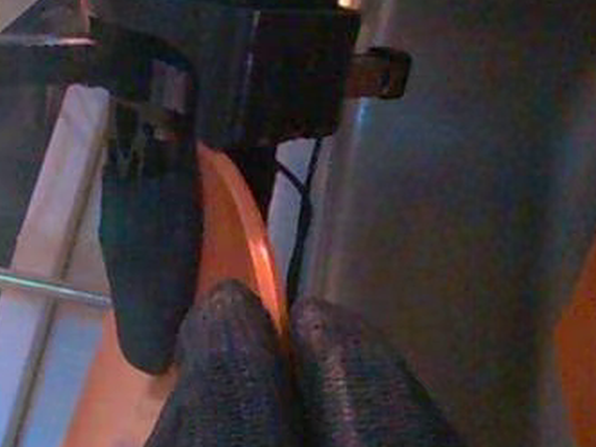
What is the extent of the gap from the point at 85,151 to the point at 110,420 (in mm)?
419

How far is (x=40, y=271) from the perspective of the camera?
21.98 inches

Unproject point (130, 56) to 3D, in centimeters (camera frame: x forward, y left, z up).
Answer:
(15.3, 3.6, 3.5)

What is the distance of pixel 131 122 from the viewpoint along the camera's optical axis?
165 millimetres

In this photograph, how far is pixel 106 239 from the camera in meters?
0.19

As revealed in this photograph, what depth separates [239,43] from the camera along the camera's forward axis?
0.13 meters

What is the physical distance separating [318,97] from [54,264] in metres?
0.46

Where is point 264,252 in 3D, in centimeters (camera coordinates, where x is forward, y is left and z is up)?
(11.7, 0.6, -0.5)

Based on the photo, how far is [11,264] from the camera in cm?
55.4

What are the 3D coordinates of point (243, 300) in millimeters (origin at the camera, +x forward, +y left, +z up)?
(91, 7, -10)

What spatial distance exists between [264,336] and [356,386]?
0.01m

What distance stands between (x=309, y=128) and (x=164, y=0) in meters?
0.04

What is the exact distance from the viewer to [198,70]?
0.14m

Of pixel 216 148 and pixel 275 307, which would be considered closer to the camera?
pixel 275 307

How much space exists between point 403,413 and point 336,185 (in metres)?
0.49

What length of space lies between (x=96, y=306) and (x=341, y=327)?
48.7cm

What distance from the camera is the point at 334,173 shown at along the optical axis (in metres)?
0.57

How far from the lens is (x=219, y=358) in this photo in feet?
0.25

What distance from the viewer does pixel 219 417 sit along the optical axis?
67 mm
